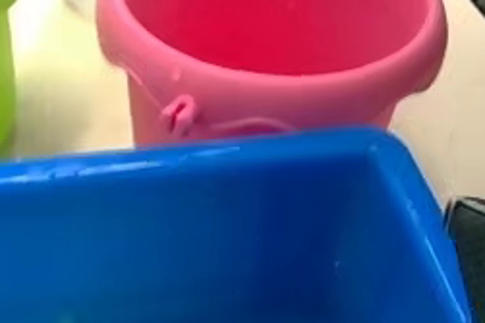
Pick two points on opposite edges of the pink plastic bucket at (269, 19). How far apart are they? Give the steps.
Physical size ~ 10.5 cm
Edges: (98, 33), (443, 5)
Size in the image = sqrt((443 - 98)**2 + (33 - 5)**2) = 346 px
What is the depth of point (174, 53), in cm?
20.5
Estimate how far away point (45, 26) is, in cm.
38.3
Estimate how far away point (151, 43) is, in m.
0.210
